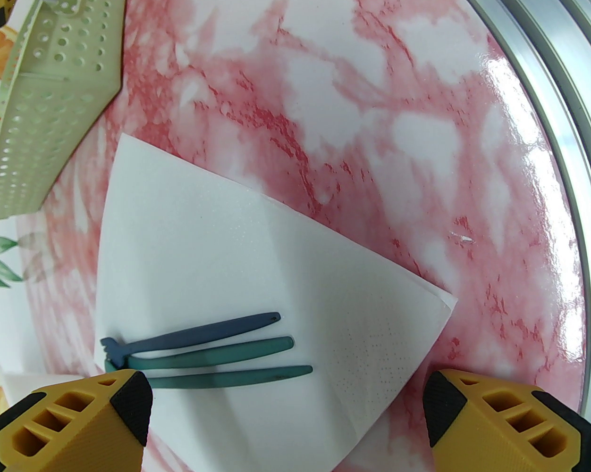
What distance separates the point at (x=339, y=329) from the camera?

108 mm

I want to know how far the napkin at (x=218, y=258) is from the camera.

134 mm

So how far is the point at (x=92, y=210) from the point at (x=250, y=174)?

155 mm

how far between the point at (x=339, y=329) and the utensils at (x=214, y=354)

64 mm

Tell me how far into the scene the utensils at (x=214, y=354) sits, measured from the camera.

137 mm

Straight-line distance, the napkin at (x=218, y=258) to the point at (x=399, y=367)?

85 mm

